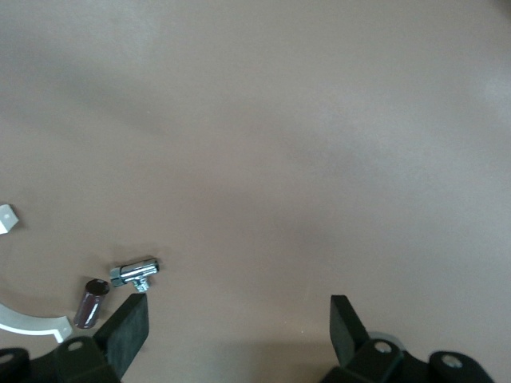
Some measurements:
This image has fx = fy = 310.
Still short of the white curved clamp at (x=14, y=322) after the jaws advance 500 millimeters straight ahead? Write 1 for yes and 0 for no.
0

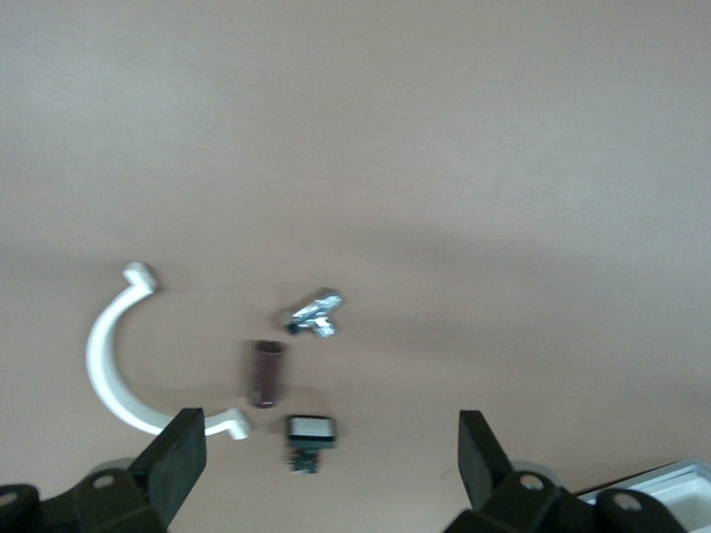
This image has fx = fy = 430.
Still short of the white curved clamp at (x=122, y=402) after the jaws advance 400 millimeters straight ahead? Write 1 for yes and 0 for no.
0

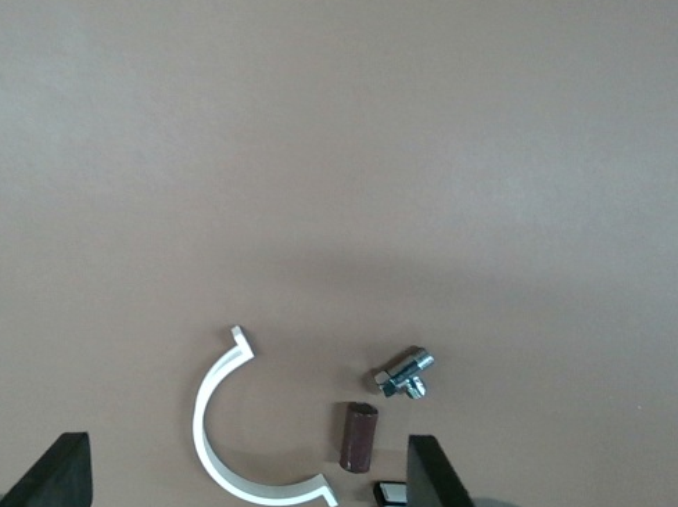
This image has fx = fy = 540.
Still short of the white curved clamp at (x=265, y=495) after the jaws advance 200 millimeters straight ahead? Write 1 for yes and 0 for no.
1

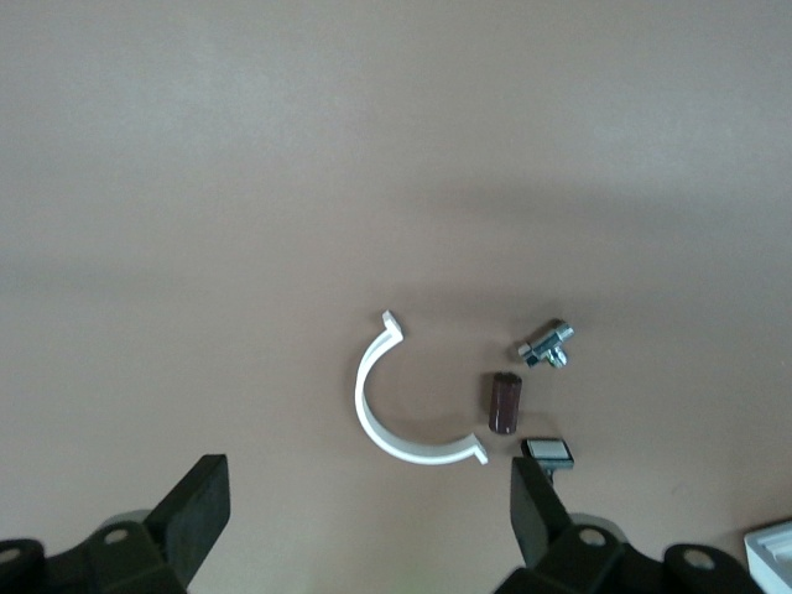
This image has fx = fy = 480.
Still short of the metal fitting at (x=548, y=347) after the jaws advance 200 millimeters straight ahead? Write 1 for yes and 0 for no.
1

